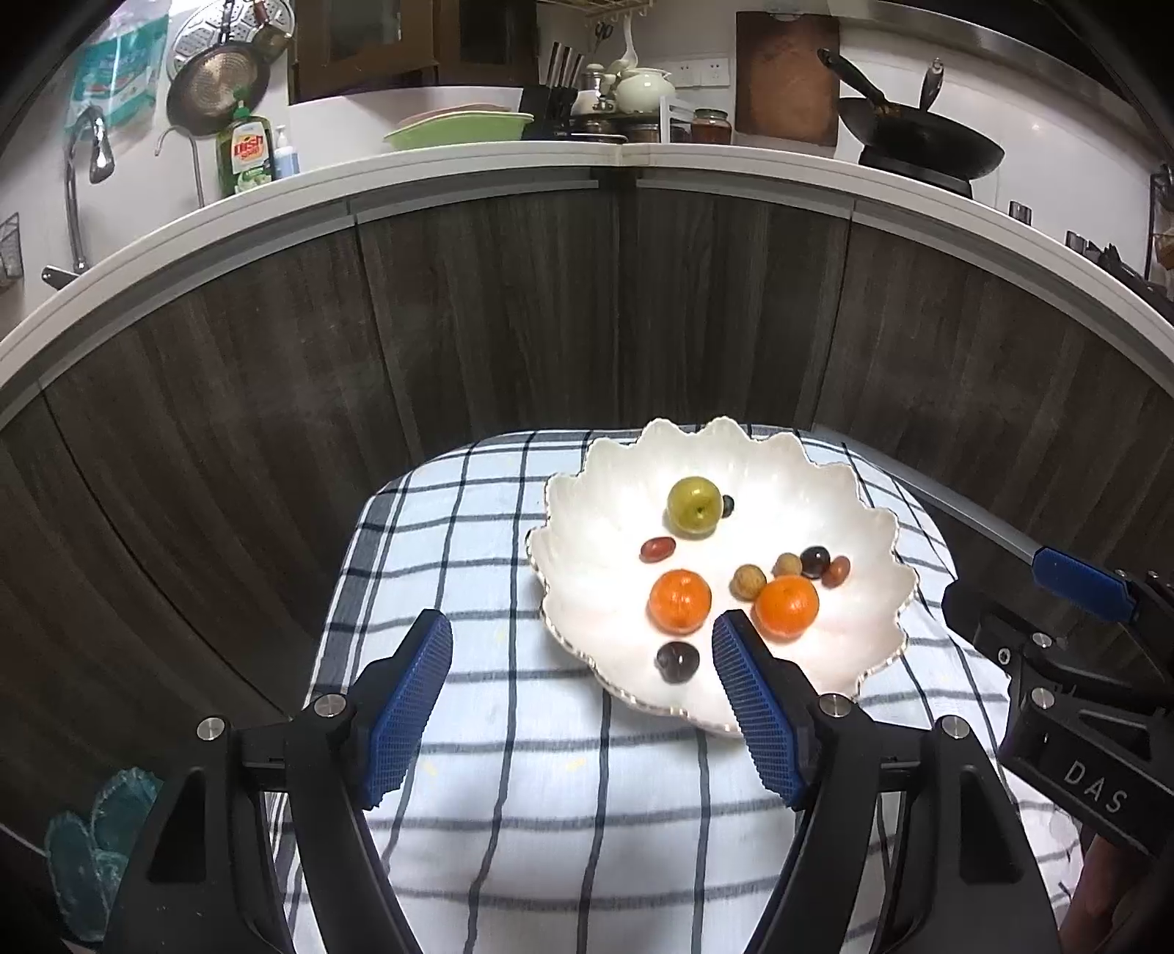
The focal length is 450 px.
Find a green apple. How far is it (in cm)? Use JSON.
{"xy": [694, 505], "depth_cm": 35.8}
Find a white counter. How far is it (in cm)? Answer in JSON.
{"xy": [469, 166], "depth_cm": 42.2}
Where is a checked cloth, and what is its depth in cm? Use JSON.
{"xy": [456, 557], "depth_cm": 37.4}
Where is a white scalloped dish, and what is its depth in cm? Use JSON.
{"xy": [821, 483], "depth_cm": 35.9}
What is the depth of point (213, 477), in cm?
38.3
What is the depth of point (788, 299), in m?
0.54
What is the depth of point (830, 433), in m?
0.60
